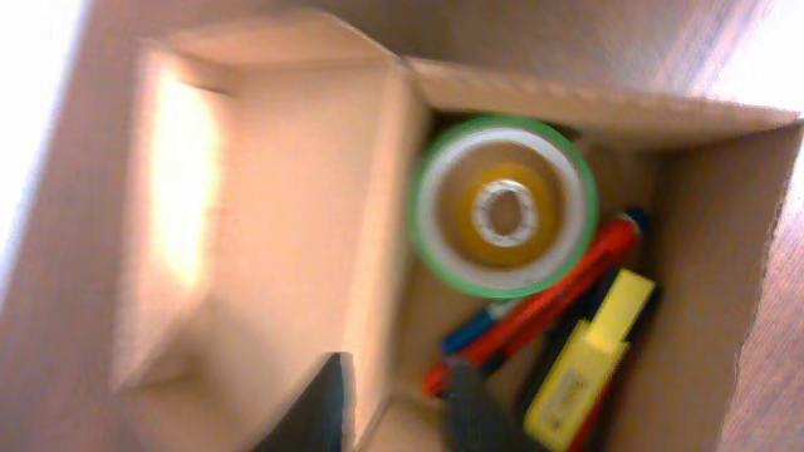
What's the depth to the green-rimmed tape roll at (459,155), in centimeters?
22 centimeters
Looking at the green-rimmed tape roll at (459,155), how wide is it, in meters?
0.09 meters
